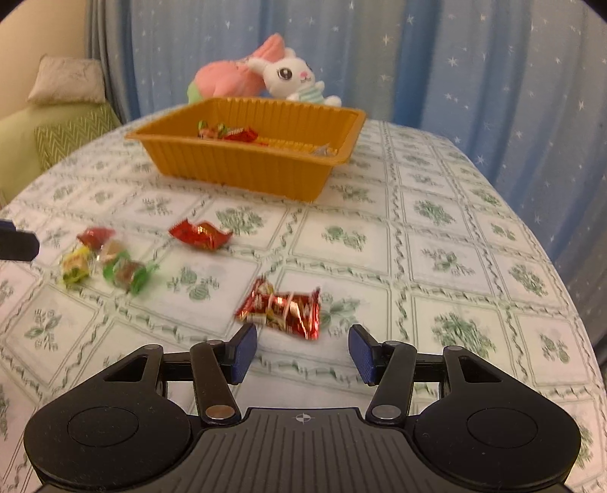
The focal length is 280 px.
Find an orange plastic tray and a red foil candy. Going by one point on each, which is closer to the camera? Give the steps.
Orange plastic tray: at (283, 168), depth ≈ 25.9 cm
Red foil candy: at (205, 237), depth ≈ 21.2 cm
Compare the depths: 21.2 < 25.9
Closer to the camera: red foil candy
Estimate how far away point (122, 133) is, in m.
0.472
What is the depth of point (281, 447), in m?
0.047
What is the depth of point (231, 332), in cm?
16.8
